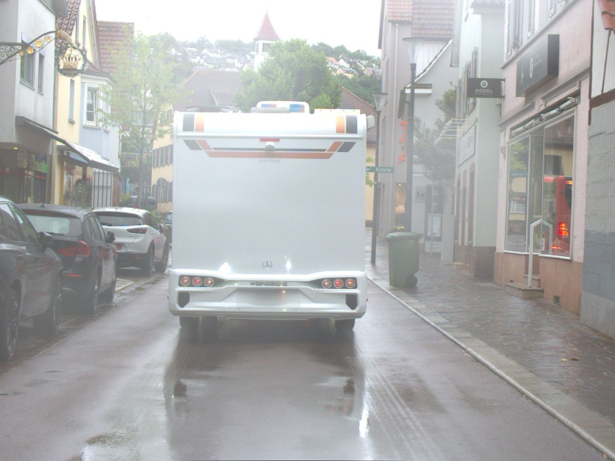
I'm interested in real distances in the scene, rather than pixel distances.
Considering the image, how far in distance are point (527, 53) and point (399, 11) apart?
157 feet

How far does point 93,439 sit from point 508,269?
19.9 metres

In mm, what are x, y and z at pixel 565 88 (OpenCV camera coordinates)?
(4161, -2276, 21336)

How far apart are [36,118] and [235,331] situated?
23.9 m

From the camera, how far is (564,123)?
21.2 metres

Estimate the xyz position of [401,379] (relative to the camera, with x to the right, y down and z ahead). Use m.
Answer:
(0.84, 1.33, 11.89)

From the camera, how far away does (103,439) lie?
28.3 feet

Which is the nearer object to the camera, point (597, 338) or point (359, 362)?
point (359, 362)

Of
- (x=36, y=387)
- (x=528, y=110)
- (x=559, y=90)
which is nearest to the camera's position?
(x=36, y=387)

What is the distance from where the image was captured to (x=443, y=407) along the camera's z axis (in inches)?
402

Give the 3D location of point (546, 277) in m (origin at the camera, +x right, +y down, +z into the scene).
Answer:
(4.01, 0.79, 22.20)

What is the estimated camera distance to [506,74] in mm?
31248

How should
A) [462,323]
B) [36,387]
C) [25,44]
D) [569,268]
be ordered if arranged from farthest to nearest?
[25,44] → [569,268] → [462,323] → [36,387]

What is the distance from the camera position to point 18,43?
110 ft

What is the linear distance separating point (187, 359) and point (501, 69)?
18.6m

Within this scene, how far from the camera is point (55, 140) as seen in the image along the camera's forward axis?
41.4m

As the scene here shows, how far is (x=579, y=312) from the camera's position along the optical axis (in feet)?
61.8

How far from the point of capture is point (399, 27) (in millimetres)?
72303

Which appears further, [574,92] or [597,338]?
[574,92]

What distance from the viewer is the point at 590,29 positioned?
19.4 meters

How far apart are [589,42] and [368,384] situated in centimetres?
760

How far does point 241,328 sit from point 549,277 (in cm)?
883

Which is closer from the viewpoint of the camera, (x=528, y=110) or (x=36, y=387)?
(x=36, y=387)
